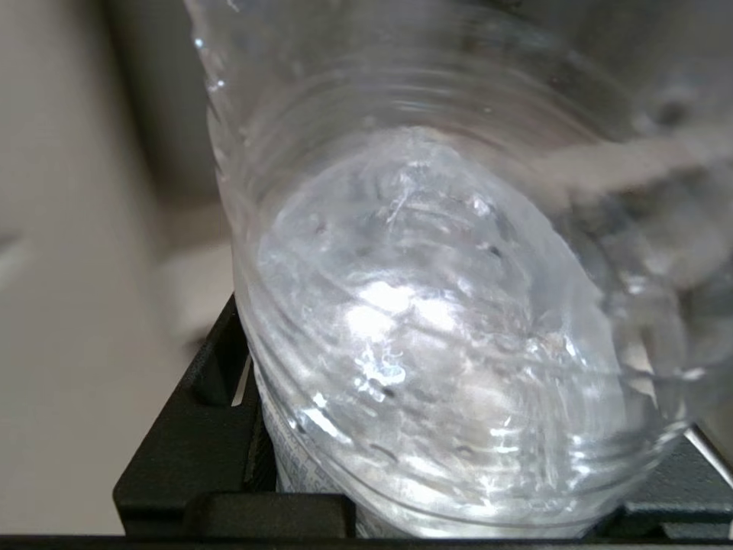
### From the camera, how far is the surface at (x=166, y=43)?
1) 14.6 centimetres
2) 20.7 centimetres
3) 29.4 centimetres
3)

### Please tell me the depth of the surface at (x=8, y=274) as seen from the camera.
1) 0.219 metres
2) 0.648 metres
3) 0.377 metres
1)

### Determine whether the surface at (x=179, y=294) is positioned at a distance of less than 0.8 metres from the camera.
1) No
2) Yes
2)

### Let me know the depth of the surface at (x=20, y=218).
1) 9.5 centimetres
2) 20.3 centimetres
2)

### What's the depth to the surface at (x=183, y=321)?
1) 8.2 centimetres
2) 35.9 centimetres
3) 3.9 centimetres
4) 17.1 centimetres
2)

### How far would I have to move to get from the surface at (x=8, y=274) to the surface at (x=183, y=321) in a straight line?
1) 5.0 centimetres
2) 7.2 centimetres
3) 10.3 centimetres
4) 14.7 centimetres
4)

